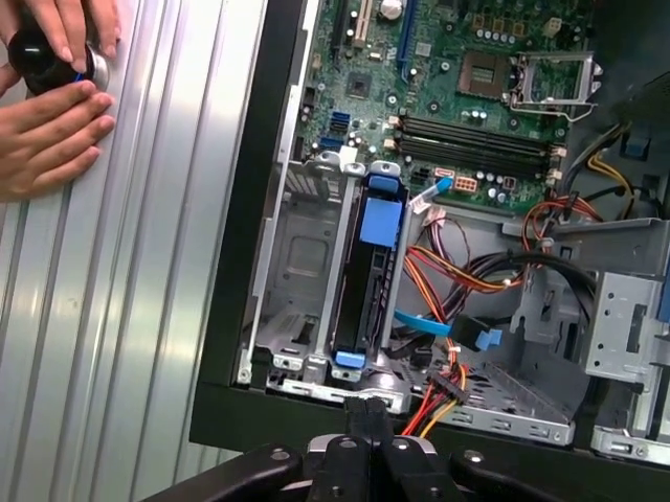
The distance from the camera to the drive cage located at column 297, row 261 is 41 centimetres.
From where the picture was taken, the spot at pixel column 384, row 205 is about 25 centimetres away.
The distance from the disk located at column 367, row 303 to the drive cage located at column 297, row 261 is 17 centimetres.
Between the spot at pixel column 280, row 382 and the spot at pixel column 40, row 325, the one more in the foreground is the spot at pixel column 280, row 382.
The depth of the disk located at column 367, row 303 is 25 centimetres.
Given the blue plastic cap located at column 383, row 218 and the spot at pixel column 32, row 106, the farther one from the lens is the spot at pixel column 32, row 106.
From where the picture was taken, the spot at pixel column 344, row 287 is about 25 centimetres away.
The picture puts the spot at pixel column 101, row 178 at a depth of 41 centimetres.
